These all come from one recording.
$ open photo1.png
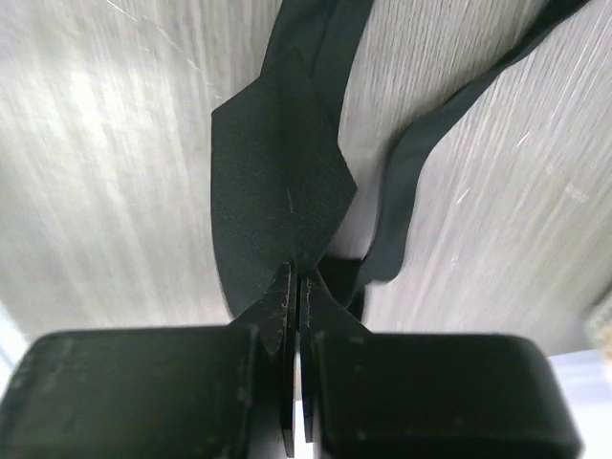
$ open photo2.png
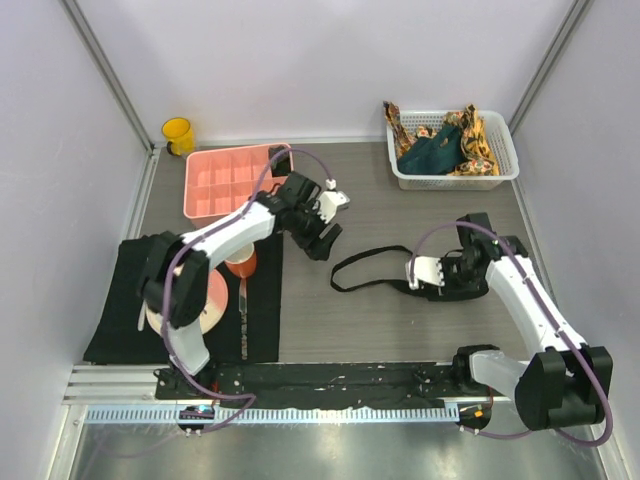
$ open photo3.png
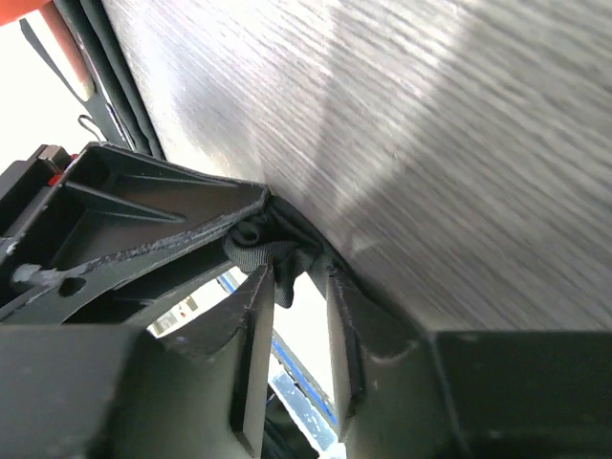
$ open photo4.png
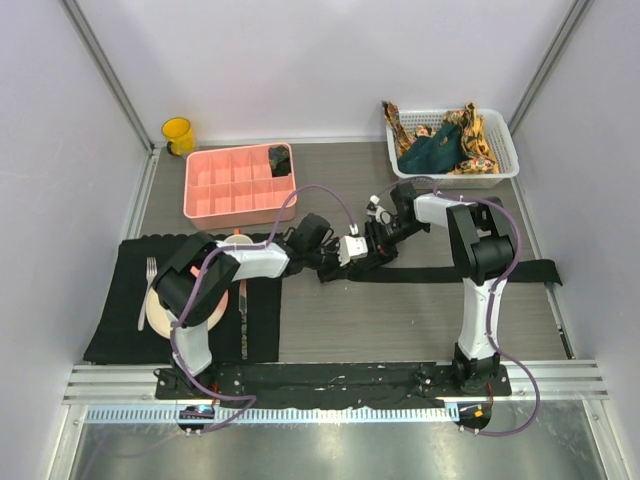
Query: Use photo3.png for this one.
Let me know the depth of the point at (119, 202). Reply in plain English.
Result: From the lens, the point at (119, 202) is about 15 centimeters away.
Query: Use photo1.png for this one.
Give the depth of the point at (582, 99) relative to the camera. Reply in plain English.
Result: The point at (582, 99) lies at roughly 22 centimeters from the camera.
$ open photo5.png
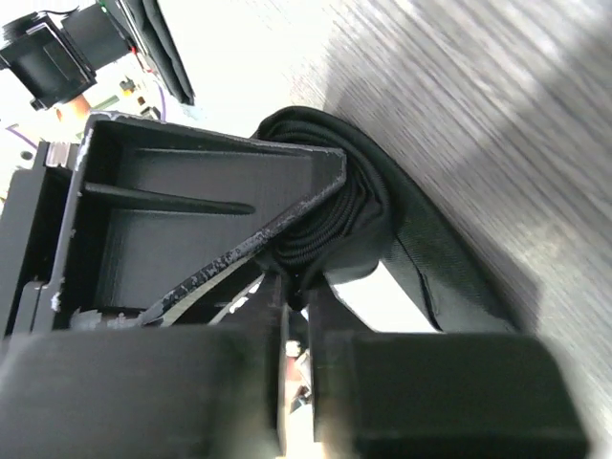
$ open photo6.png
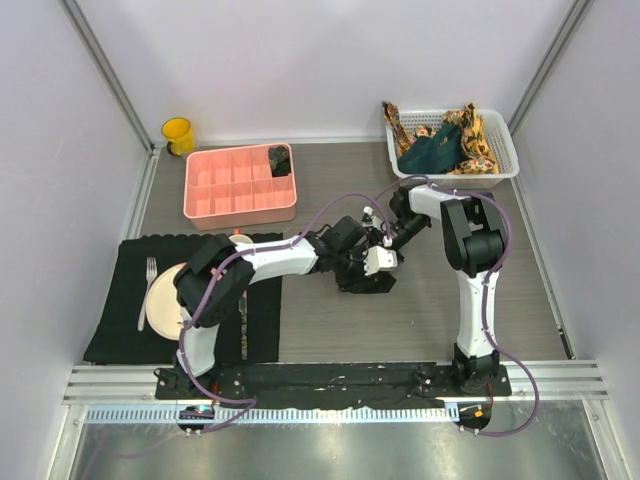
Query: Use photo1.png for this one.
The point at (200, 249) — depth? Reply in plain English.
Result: Seen from the camera, the point at (200, 249) lies at a depth of 23 centimeters.
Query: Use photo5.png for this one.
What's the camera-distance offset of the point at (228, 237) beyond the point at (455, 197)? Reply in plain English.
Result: The offset in depth of the point at (228, 237) relative to the point at (455, 197) is 2 centimeters.
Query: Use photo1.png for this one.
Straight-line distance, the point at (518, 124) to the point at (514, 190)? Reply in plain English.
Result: Going straight from the point at (518, 124) to the point at (514, 190) covers 5 centimeters.
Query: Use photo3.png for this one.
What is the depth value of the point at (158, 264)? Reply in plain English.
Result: The estimated depth of the point at (158, 264) from the camera is 14 centimeters.
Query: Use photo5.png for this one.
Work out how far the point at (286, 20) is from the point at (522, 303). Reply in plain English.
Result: The estimated distance from the point at (522, 303) to the point at (286, 20) is 11 centimeters.
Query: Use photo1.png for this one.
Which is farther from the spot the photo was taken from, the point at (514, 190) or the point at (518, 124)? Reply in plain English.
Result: Of the point at (514, 190) and the point at (518, 124), the one with the larger depth is the point at (514, 190).
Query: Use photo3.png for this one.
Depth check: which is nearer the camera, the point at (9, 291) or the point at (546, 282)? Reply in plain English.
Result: Between the point at (9, 291) and the point at (546, 282), the lens is nearest to the point at (546, 282).
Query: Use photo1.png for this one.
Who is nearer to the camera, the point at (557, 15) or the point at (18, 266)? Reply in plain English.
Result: For the point at (557, 15) versus the point at (18, 266), closer to the camera is the point at (557, 15).
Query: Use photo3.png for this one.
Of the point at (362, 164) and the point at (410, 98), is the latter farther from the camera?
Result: no
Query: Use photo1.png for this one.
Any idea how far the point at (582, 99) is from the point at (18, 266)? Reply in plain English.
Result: Going straight from the point at (582, 99) to the point at (18, 266) covers 34 centimeters.
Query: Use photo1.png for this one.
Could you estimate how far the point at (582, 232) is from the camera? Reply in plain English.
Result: The distance between the lens and the point at (582, 232) is 30 centimeters.
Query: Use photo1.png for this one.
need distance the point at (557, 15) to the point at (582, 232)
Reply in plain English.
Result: The segment joining the point at (557, 15) and the point at (582, 232) has a length of 19 centimeters.
